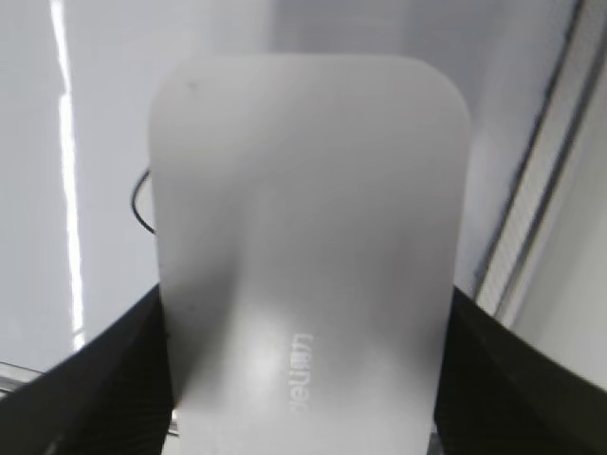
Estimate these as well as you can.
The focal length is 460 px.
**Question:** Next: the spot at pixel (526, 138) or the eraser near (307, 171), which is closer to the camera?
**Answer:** The eraser near (307, 171) sits closer.

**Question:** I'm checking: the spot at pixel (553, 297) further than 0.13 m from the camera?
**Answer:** yes

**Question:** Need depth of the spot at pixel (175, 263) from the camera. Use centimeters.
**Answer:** Around 9.8 cm.

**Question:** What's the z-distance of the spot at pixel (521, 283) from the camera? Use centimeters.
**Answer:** The spot at pixel (521, 283) sits about 22.2 cm away.

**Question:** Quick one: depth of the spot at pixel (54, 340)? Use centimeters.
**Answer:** 27.3 cm.

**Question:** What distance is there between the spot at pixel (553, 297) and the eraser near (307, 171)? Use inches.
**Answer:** Roughly 7.2 in.

